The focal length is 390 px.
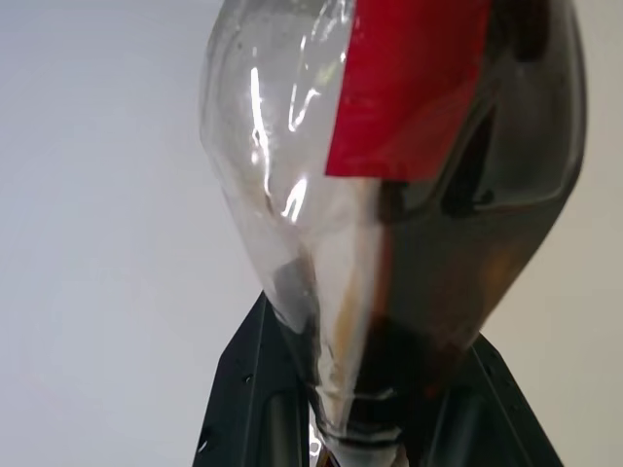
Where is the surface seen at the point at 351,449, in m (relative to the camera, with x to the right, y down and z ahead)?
(0.007, 0.038, 0.068)

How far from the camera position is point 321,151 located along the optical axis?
7.7 cm

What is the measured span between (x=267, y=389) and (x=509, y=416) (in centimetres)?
4.0

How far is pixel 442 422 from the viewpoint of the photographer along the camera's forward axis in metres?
0.07

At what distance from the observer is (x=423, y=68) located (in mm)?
60

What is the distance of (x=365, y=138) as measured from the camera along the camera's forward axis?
2.50 inches

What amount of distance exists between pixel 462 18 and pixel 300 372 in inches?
2.57

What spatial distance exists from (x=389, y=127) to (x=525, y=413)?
2.07 inches

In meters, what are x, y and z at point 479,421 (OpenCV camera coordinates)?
(0.028, 0.031, 0.063)

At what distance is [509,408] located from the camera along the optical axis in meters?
0.06

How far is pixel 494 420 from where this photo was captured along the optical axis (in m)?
0.06

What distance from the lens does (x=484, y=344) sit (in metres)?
0.08

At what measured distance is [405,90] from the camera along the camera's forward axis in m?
0.06

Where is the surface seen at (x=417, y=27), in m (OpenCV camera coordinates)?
(0.016, -0.032, 0.057)

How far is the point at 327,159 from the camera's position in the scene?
0.07 meters
